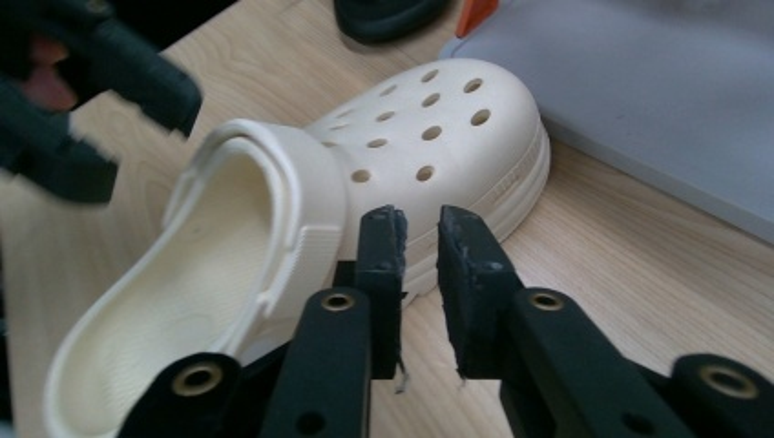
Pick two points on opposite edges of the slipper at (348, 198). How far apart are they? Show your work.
Physical size ≈ 23.1 cm
Endpoints: (80, 319), (538, 113)
Size in pixels = √((538 − 80)² + (319 − 113)²) = 502 px
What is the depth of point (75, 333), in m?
0.180
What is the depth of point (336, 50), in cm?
33.4
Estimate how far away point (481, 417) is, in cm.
16.8
